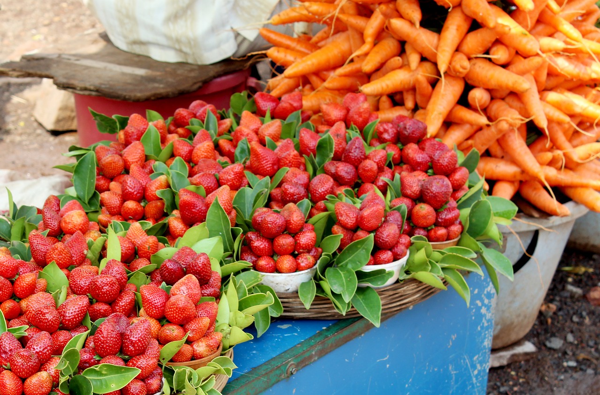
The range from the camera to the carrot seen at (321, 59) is six feet.
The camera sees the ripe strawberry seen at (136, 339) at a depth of three feet.
